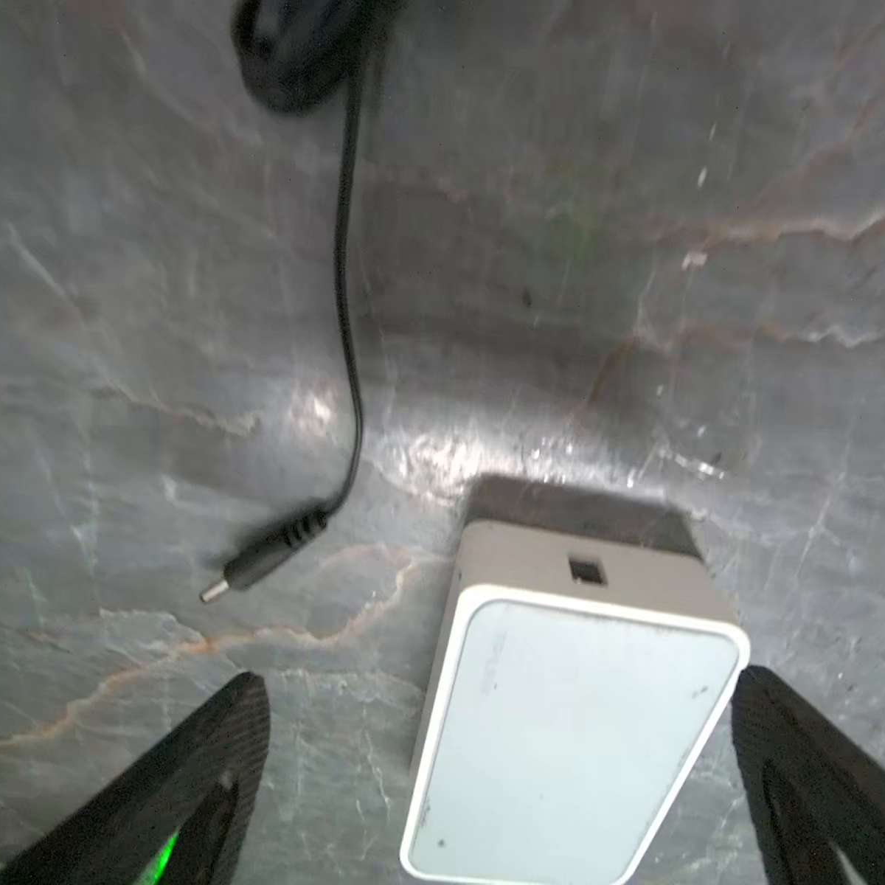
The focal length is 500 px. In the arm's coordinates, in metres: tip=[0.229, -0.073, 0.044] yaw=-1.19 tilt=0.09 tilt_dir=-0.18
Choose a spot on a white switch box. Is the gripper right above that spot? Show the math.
White switch box: at (594, 643)
Spot straight below the gripper: (493, 629)
Gap right in the image: about 0.023 m
Gap up in the image: about -0.006 m
Image right, in the arm's axes = (cos(yaw), sin(yaw)) = (cos(-1.19), sin(-1.19)) = (0.372, -0.928)
Image up, in the arm's axes = (-sin(yaw), cos(yaw)) = (0.928, 0.372)
Move = gap right * image right + gap up * image up = 0.023 * (0.372, -0.928) + (-0.006) * (0.928, 0.372) = (0.003, -0.024) m
Target = tip + move = (0.229, -0.073) + (0.003, -0.024) = (0.232, -0.097) m
Distance to move = sqrt(0.003^2 + (-0.024)^2) = 0.024 m
Lined up (within 0.02 m)? 0.024 >= 0.02, so no
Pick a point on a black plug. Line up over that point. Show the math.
Black plug: at (274, 548)
Spot straight below the gripper: (493, 629)
Gap right in the image: about -0.053 m
Gap up in the image: about 0.008 m
Image right, in the arm's axes = (cos(yaw), sin(yaw)) = (cos(-1.19), sin(-1.19)) = (0.372, -0.928)
Image up, in the arm's axes = (-sin(yaw), cos(yaw)) = (0.928, 0.372)
Move = gap right * image right + gap up * image up = -0.053 * (0.372, -0.928) + 0.008 * (0.928, 0.372) = (-0.012, 0.052) m
Target = tip + move = (0.229, -0.073) + (-0.012, 0.052) = (0.217, -0.021) m
Distance to move = sqrt((-0.012)^2 + 0.052^2) = 0.053 m
Lined up before moving (within 0.02 m)? 0.053 >= 0.02, so no
